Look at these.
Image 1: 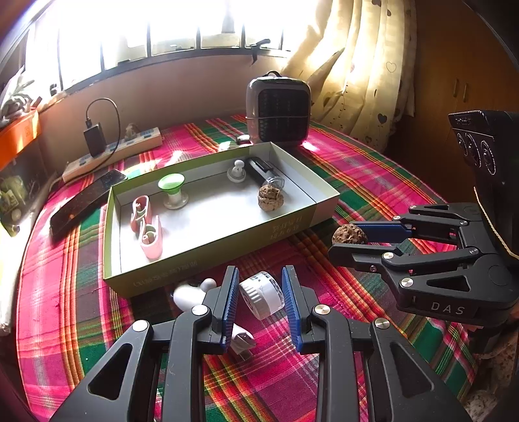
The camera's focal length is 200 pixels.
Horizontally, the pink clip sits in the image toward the left.
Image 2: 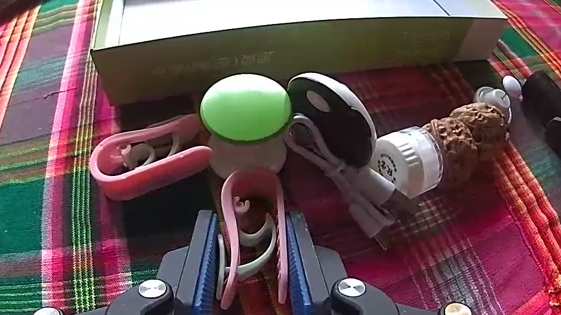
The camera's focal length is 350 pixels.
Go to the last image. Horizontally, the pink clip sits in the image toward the left.
